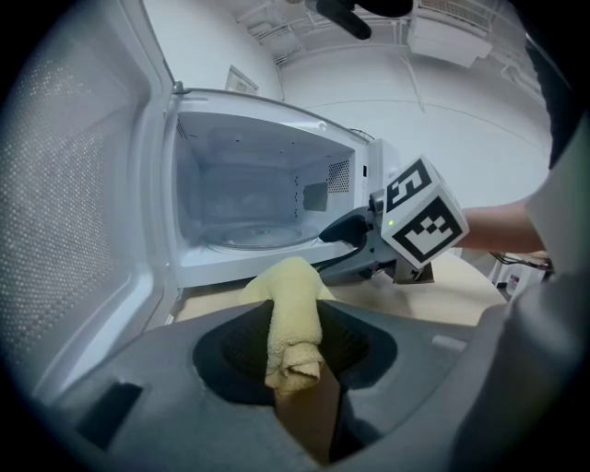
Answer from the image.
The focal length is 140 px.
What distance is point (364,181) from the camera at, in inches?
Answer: About 10.1 in
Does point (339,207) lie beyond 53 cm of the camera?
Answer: No
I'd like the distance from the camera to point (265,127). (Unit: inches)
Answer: About 6.7 in
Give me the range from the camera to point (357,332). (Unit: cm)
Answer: About 6.1 cm
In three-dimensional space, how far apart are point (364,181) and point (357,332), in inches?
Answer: About 10.9 in
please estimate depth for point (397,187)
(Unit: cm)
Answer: About 12.2 cm
